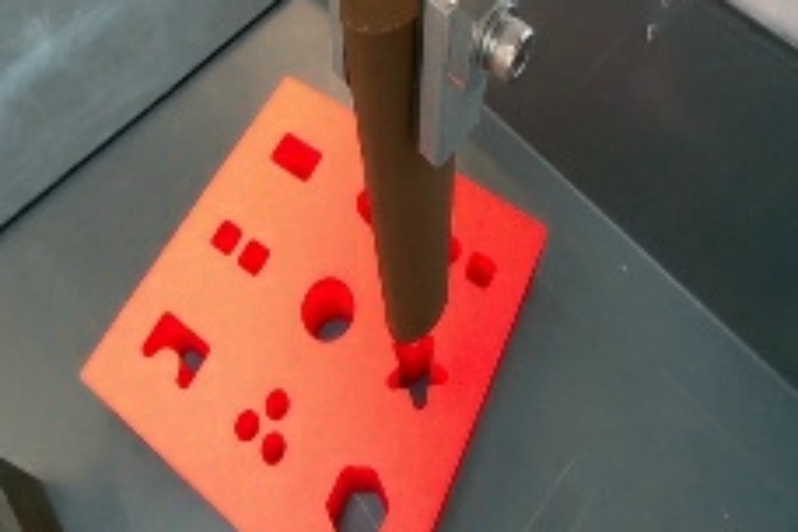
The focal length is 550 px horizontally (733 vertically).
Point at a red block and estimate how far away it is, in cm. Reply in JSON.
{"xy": [257, 358], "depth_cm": 35.1}
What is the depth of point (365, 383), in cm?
34.2
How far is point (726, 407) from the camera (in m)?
0.38
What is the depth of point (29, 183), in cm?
46.4
